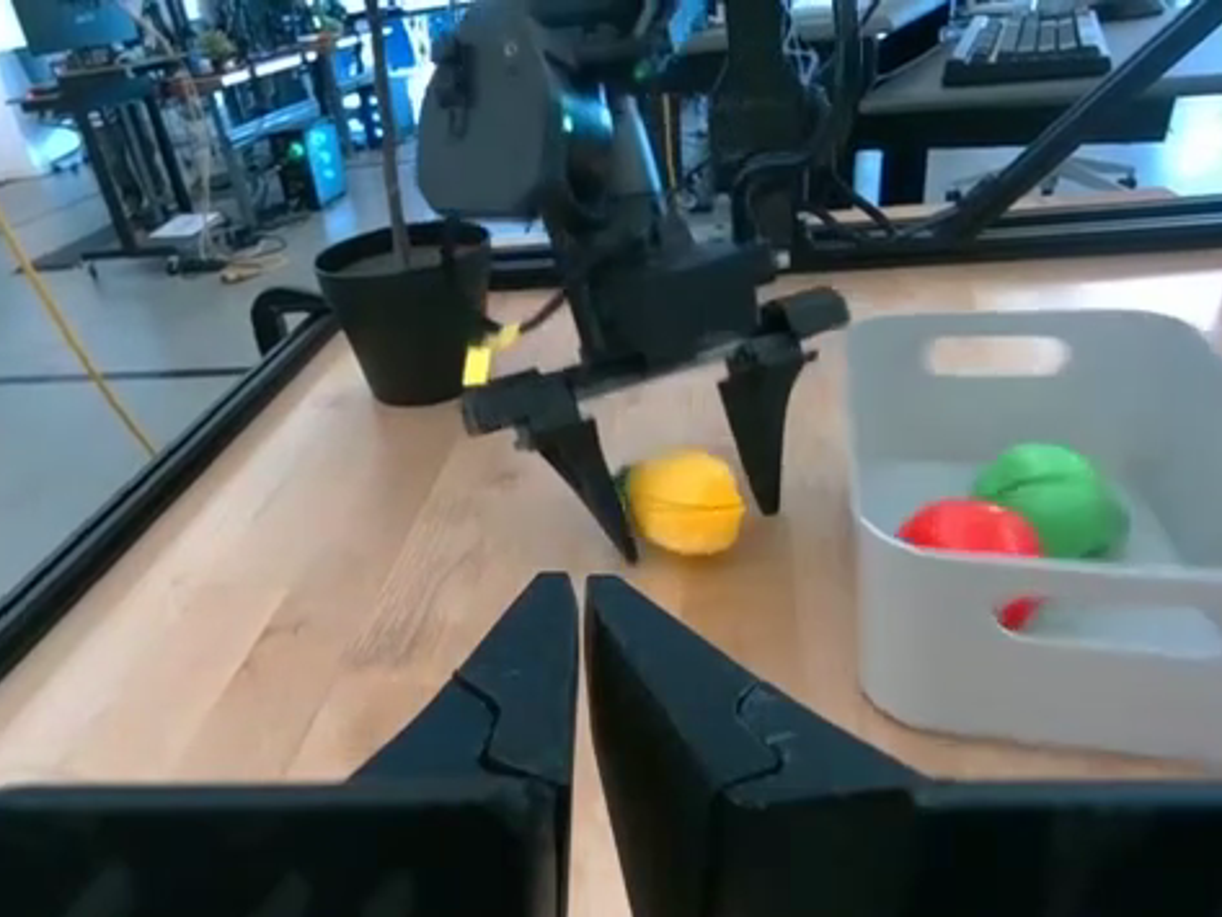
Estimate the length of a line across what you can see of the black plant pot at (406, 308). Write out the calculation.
Real span ≈ 9.2 cm
Edges: (345, 328), (485, 302)
Span in the image = √((485 - 345)² + (328 - 302)²) = 142 px
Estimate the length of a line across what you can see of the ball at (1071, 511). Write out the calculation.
Real span ≈ 5.6 cm
Edges: (1004, 454), (1116, 549)
Span in the image = √((1116 - 1004)² + (549 - 454)²) = 147 px
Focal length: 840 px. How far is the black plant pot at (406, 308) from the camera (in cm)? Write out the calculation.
Distance from the camera = focal length · real span / span in the image = 840 · 9.2 / 142 = 54.4 cm
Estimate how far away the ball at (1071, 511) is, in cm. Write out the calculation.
Distance from the camera = focal length · real span / span in the image = 840 · 5.6 / 147 = 32.0 cm
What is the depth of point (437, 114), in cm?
31.3
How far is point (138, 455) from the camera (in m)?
2.552
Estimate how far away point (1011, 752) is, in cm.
27.4
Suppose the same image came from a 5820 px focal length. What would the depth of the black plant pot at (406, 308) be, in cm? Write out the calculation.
Distance from the camera = focal length · real span / span in the image = 5820 · 9.2 / 142 = 377.1 cm
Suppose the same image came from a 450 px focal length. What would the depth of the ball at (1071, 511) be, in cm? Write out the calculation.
Distance from the camera = focal length · real span / span in the image = 450 · 5.6 / 147 = 17.1 cm
